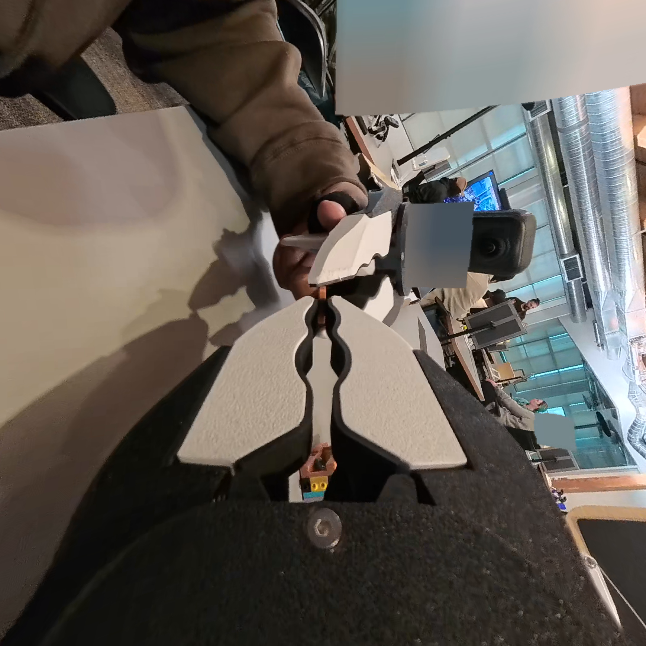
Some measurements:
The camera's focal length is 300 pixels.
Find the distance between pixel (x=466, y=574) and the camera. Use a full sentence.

From where the picture was taken, pixel (x=466, y=574) is about 46mm away.

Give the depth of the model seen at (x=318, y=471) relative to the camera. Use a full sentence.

The range from the camera to the model seen at (x=318, y=471) is 227mm.

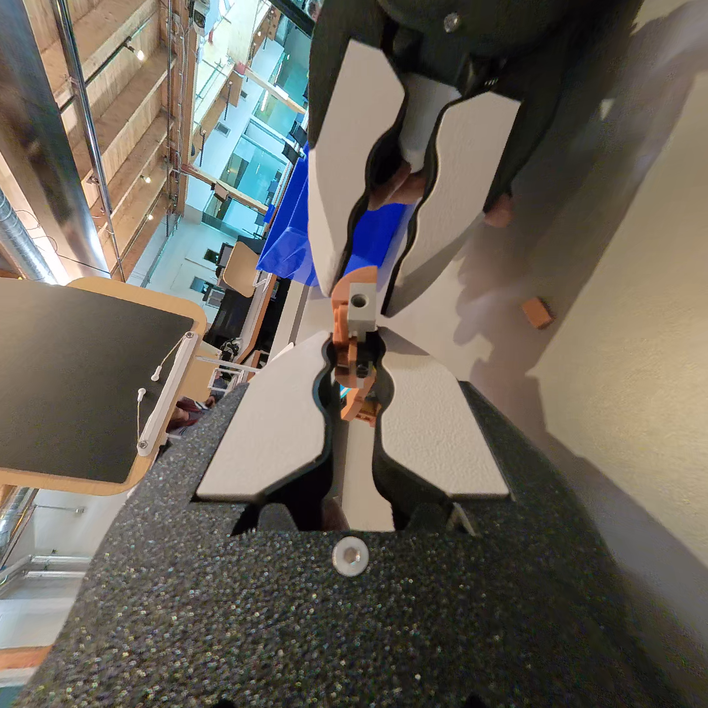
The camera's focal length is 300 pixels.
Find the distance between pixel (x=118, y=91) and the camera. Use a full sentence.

From where the picture was taken, pixel (x=118, y=91) is about 4461mm away.

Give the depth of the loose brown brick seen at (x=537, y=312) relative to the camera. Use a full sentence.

The range from the camera to the loose brown brick seen at (x=537, y=312) is 139mm.

